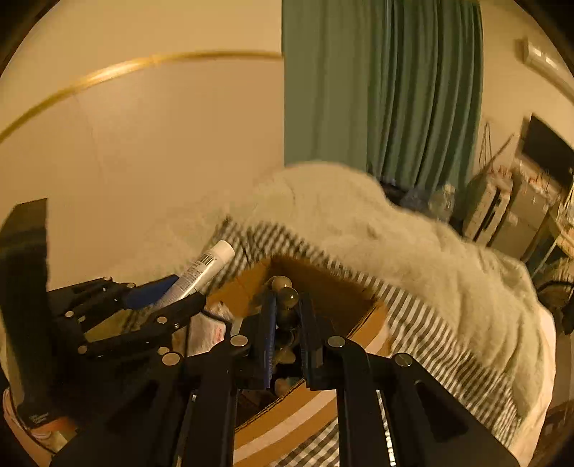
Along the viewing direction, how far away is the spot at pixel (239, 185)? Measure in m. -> approximately 0.749 meters
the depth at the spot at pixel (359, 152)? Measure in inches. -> approximately 60.4 inches
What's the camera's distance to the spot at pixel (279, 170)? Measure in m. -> approximately 0.879 meters
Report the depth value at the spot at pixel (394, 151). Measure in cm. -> approximately 201.0 centimeters
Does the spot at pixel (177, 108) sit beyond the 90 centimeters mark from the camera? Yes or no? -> no
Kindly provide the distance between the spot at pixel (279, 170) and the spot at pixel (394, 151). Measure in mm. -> approximately 1754 millimeters
